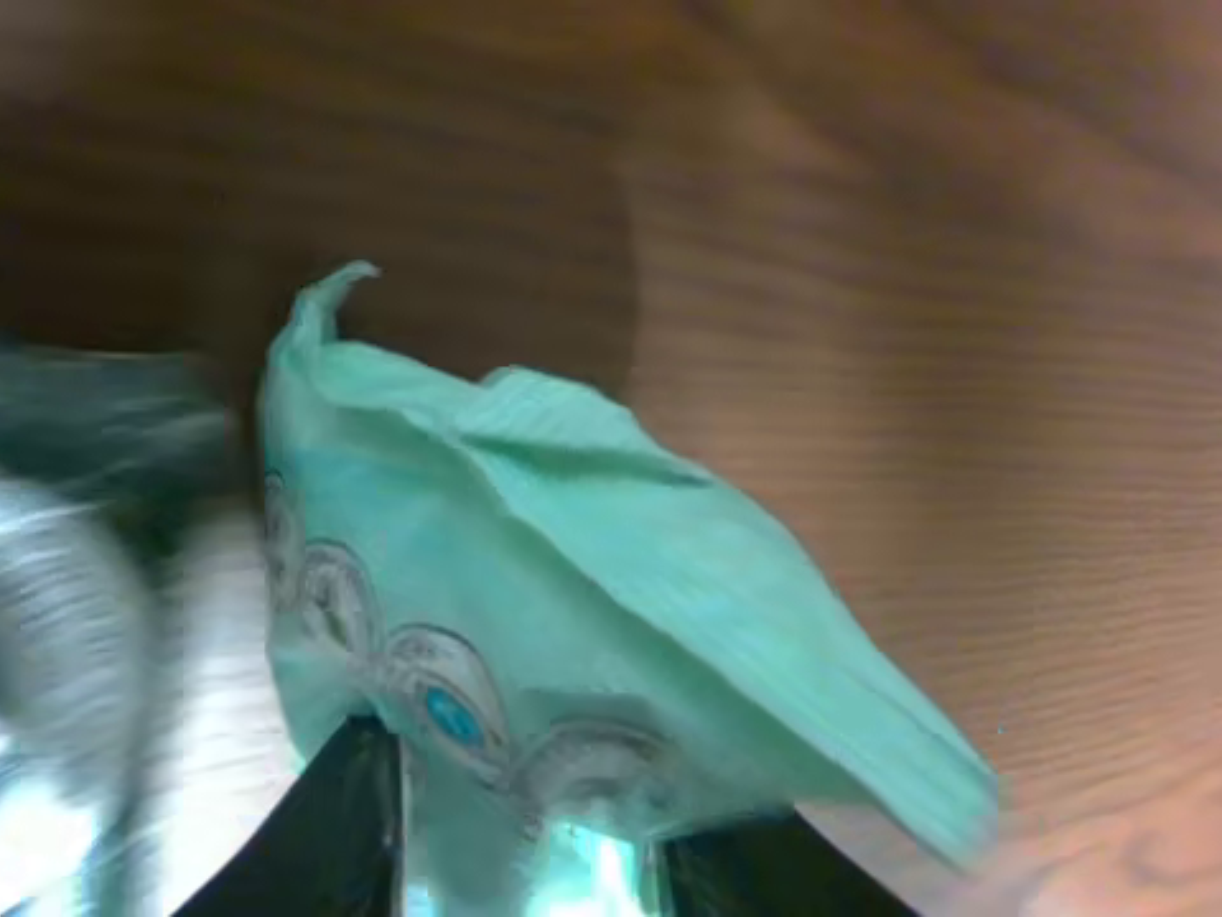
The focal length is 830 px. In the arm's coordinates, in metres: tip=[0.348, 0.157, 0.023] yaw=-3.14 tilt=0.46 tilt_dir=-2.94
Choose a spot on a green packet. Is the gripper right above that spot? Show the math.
Green packet: pixel (535, 587)
Spot straight below the gripper: (404, 621)
Gap right in the picture ~ -0.002 m
Gap up in the picture ~ 0.028 m
Picture right, in the arm's axes = (cos(yaw), sin(yaw)) = (cos(-3.14), sin(-3.14)) = (-1.000, -0.002)
Picture up, in the arm's axes = (-sin(yaw), cos(yaw)) = (0.002, -1.000)
Move = gap right * picture right + gap up * picture up = -0.002 * (-1.000, -0.002) + 0.028 * (0.002, -1.000) = (0.002, -0.028) m
Goal = tip + move = (0.348, 0.157) + (0.002, -0.028) = (0.350, 0.129) m
Distance to move = sqrt(0.002**2 + (-0.028)**2) = 0.028 m
Lined up (within 0.02 m)? 0.028 >= 0.02, so no
